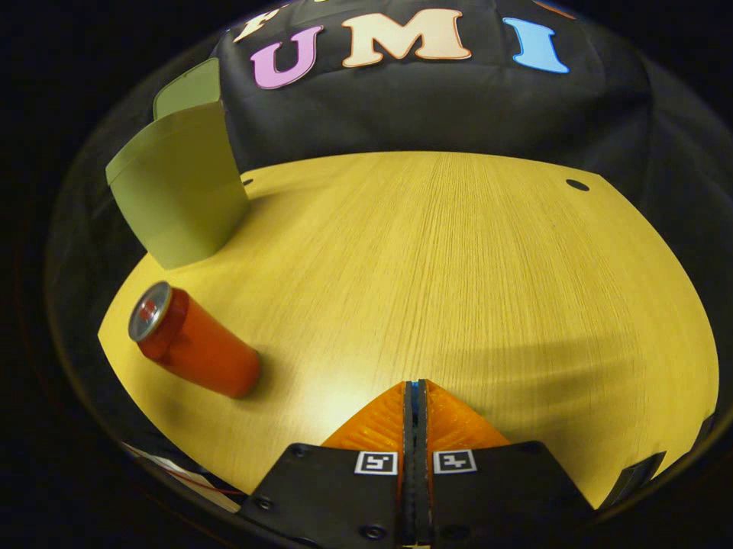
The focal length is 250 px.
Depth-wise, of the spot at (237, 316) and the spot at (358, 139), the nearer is the spot at (237, 316).
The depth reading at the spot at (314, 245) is 323 mm.
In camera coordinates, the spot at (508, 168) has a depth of 454 mm.
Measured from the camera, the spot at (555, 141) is 497 mm away.
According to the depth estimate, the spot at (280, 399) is 174 mm from the camera.
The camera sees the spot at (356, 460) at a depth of 63 mm.
